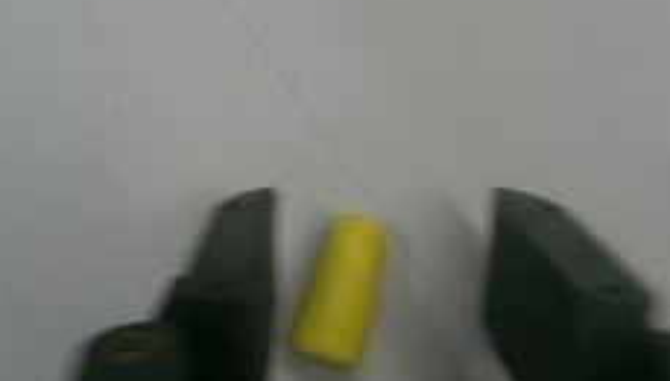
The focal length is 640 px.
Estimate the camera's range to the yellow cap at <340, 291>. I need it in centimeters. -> 9.9 cm
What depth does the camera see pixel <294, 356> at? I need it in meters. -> 0.108 m
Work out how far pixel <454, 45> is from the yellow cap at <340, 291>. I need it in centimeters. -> 5.7 cm
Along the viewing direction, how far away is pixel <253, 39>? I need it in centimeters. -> 12.7 cm
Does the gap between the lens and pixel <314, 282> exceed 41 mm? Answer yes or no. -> yes
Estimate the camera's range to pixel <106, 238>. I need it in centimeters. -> 11.4 cm
